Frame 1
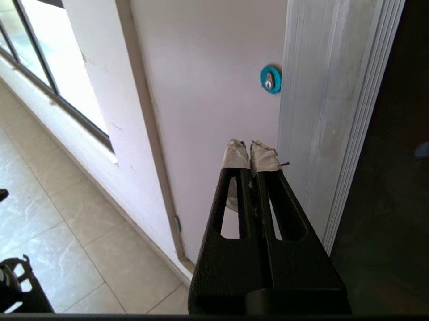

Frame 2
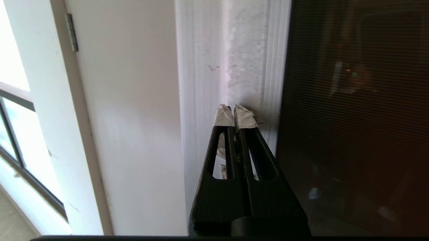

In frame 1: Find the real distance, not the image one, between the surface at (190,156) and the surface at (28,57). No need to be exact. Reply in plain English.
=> roughly 2.1 meters
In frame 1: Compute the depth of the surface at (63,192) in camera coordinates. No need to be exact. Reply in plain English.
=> Somewhere near 2.0 meters.
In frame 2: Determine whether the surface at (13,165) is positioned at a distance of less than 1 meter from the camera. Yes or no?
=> No
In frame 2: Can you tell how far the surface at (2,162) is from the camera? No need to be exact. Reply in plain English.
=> That's 1.8 meters.
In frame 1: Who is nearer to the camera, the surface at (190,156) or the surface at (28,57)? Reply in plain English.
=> The surface at (190,156), it seems.
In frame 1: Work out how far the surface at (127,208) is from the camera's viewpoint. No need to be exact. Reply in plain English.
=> I'd say 1.6 meters.
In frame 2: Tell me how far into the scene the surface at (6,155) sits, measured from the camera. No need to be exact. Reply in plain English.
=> It's about 1.8 meters away.
